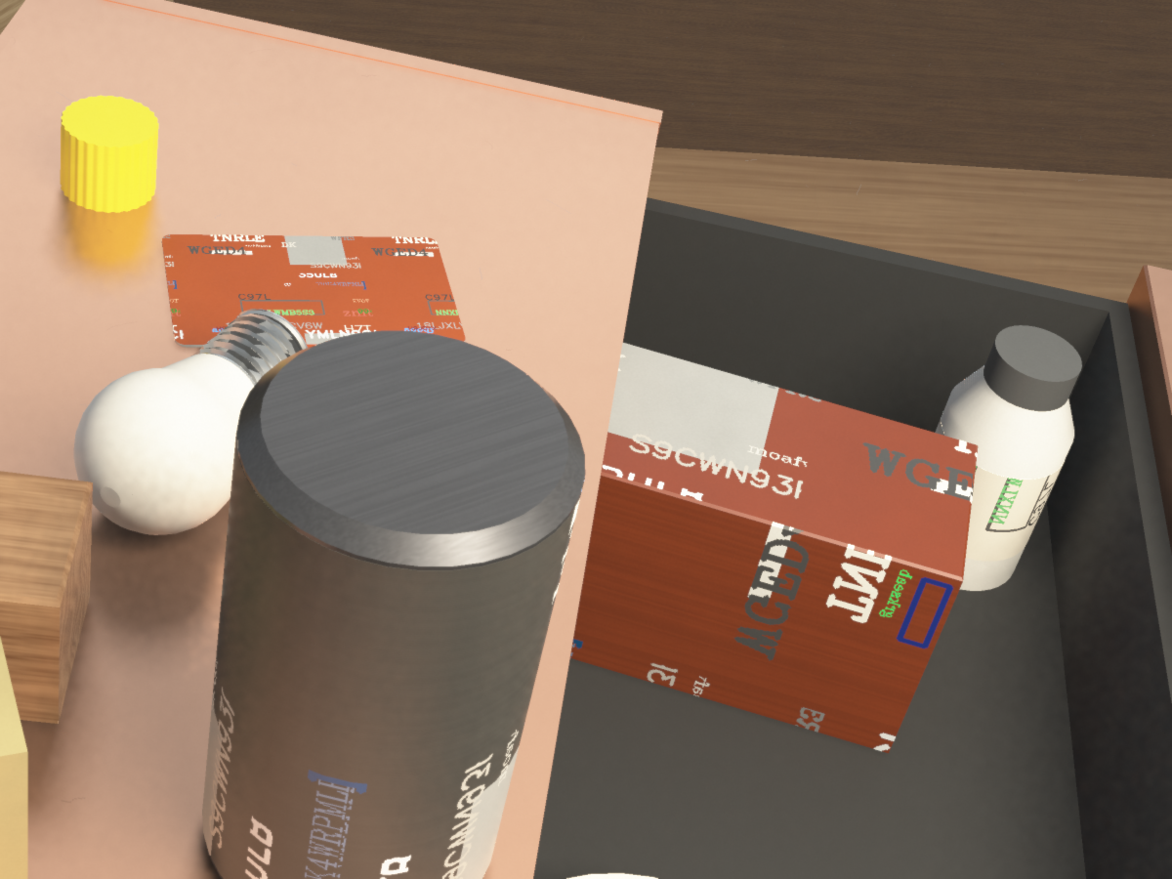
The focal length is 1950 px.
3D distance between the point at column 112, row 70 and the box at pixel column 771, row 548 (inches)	11.0
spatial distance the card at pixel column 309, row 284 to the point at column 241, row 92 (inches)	4.3
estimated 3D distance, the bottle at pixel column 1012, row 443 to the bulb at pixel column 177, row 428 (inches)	11.9
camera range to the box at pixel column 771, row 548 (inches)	23.2
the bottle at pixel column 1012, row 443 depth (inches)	25.8
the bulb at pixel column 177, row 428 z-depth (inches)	18.8
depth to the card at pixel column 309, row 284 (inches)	23.4
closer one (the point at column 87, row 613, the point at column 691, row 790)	point at column 87, row 613
